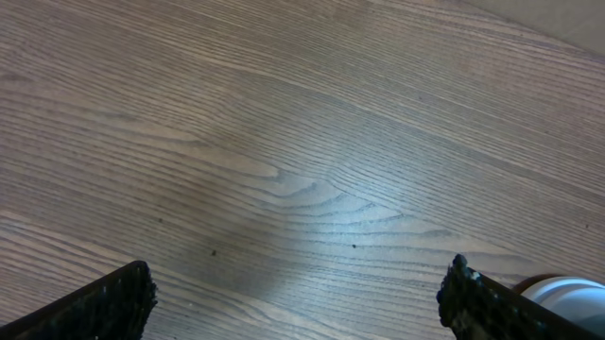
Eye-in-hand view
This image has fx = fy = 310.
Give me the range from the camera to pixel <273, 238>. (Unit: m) 0.295 metres
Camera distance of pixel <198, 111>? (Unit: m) 0.306 metres
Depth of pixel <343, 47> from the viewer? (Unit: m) 0.330 metres
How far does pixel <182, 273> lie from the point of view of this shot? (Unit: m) 0.283 metres
